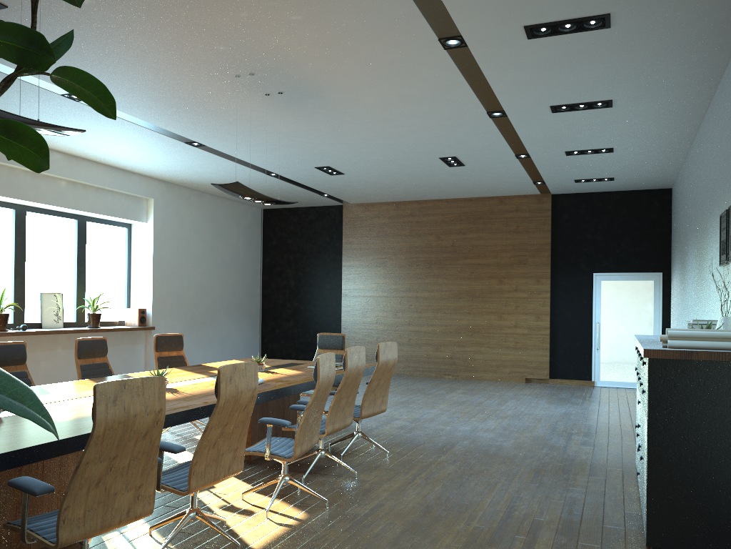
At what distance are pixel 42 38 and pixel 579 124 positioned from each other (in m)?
7.16

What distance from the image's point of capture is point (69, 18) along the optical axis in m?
5.01

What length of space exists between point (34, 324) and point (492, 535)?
8184mm

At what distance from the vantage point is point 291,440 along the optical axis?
491 cm

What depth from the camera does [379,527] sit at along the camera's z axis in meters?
4.20

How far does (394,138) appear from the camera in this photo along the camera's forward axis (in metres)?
8.44

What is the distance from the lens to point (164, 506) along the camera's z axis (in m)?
4.59

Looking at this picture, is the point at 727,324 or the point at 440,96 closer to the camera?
the point at 727,324

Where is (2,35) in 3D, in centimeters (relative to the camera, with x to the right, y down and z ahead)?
(-91, -67, 159)

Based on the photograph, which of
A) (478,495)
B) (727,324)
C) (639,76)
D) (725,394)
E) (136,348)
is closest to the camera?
(725,394)

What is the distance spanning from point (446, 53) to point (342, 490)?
3.85 m

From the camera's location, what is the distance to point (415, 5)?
471 centimetres

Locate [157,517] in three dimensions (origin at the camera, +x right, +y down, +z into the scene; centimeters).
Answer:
(-143, 147, 434)

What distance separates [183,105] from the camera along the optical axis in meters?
7.16

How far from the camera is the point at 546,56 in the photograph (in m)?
5.62

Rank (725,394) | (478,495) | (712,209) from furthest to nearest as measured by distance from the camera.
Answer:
(712,209), (478,495), (725,394)

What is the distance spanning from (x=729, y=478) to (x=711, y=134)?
14.6ft

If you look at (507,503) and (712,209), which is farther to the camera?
(712,209)

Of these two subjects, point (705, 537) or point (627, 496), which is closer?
point (705, 537)

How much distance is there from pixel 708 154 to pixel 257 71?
493 cm

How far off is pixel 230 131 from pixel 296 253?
6.37 metres

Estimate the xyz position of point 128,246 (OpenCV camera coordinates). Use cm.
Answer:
(-431, -104, 1148)

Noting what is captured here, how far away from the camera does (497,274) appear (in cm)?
1268
